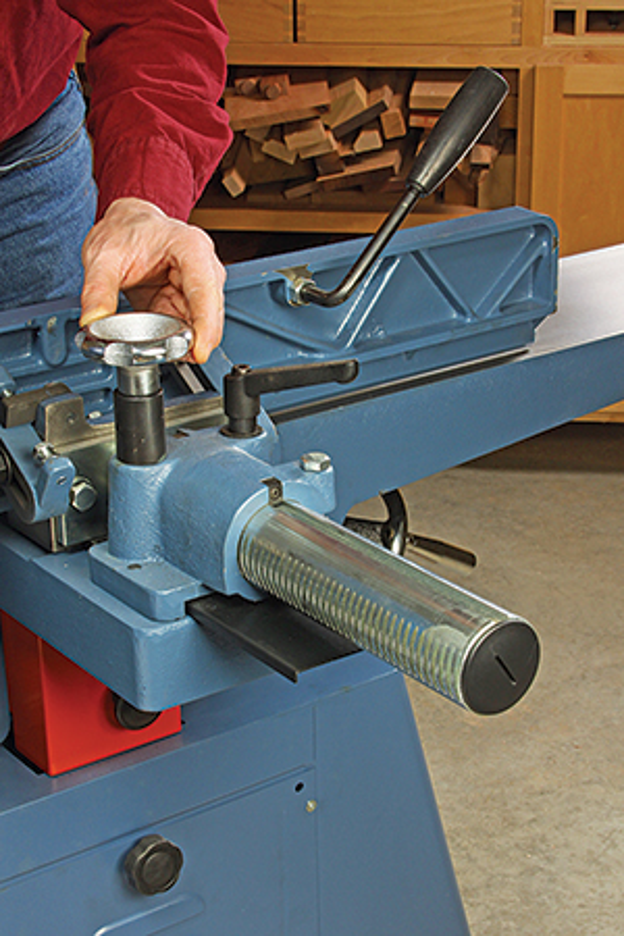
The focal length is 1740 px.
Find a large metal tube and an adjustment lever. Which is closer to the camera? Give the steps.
Large metal tube: at (392, 608), depth ≈ 105.2 cm
Adjustment lever: at (417, 182), depth ≈ 142.2 cm
Depths: 105.2 < 142.2
Closer: large metal tube
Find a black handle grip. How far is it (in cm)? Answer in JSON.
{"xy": [271, 383], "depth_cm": 120.8}
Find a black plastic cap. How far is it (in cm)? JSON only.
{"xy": [500, 668], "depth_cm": 102.5}
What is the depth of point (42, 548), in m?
1.275
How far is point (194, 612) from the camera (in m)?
1.152
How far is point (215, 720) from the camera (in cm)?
143.7
